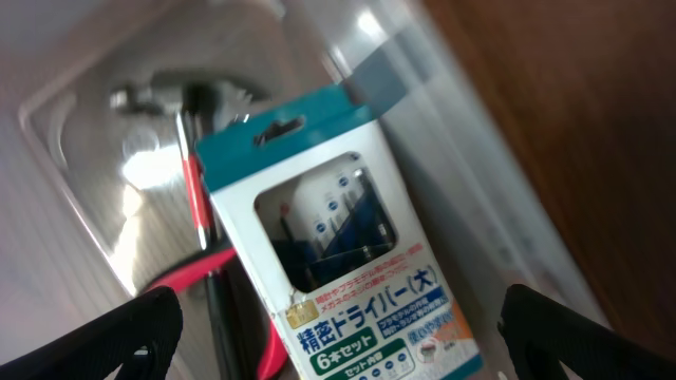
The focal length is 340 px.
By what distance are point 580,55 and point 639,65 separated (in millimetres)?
28

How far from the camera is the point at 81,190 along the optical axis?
0.19m

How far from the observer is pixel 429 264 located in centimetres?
14.8

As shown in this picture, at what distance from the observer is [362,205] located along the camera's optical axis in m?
0.14

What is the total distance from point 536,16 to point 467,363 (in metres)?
0.17

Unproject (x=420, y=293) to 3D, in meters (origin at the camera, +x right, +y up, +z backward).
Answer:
(0.037, -0.045, -0.147)

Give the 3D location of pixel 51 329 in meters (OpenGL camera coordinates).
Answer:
(-0.162, -0.081, -0.194)

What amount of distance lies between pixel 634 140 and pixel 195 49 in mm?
224

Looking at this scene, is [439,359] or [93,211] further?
[93,211]

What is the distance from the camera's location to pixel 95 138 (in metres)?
0.18

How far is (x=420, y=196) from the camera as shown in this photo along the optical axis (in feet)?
0.57

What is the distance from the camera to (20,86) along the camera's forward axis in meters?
0.18

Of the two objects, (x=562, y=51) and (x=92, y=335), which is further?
(x=562, y=51)

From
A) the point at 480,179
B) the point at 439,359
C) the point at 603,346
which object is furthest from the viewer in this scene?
the point at 480,179

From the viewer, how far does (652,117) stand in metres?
0.17

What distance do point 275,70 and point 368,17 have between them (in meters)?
0.05

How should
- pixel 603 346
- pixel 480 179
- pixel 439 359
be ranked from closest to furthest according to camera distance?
pixel 603 346, pixel 439 359, pixel 480 179

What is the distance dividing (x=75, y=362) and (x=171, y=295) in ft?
0.11

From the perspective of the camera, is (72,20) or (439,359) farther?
(72,20)

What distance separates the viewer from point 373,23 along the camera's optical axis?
0.17 meters

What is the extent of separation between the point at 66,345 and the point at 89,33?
6.98 inches

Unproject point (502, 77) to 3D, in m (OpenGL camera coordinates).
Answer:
(0.082, 0.055, -0.168)

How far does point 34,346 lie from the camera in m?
0.20
